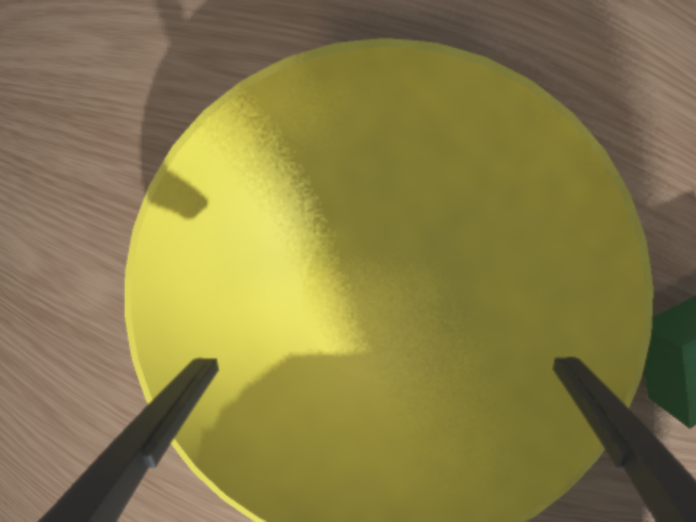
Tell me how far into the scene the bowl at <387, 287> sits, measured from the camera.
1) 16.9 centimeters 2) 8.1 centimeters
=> 1) 16.9 centimeters
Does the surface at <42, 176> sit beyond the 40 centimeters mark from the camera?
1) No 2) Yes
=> 1) No
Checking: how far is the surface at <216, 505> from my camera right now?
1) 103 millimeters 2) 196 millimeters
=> 2) 196 millimeters
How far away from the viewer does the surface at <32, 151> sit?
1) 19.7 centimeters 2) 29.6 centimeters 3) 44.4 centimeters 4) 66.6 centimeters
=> 1) 19.7 centimeters
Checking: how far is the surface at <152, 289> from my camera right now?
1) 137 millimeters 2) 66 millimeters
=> 1) 137 millimeters
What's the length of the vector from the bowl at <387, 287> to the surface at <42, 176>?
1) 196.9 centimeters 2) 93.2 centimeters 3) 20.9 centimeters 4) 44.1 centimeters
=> 3) 20.9 centimeters
